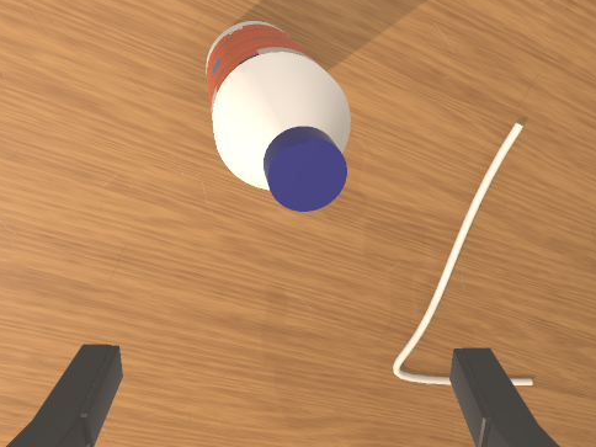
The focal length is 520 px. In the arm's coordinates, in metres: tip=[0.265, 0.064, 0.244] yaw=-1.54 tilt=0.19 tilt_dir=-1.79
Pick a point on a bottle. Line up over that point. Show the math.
Bottle: at (277, 116)
Where the gripper would land: (228, 110)
Error right in the picture ≈ 0.011 m
Error up in the picture ≈ 0.043 m
Picture right, in the arm's axes = (cos(yaw), sin(yaw)) = (cos(-1.54), sin(-1.54)) = (0.031, -1.000)
Picture up, in the arm's axes = (-sin(yaw), cos(yaw)) = (1.000, 0.031)
Move = error right · picture right + error up · picture up = 0.011 · (0.031, -1.000) + 0.043 · (1.000, 0.031) = (0.043, -0.010) m
Target = tip + move = (0.265, 0.064) + (0.043, -0.010) = (0.308, 0.054) m
Length of the move = √(0.043² + (-0.010)²) = 0.044 m
Lined up to begin with (within 0.02 m)? 0.044 ≥ 0.02, so no
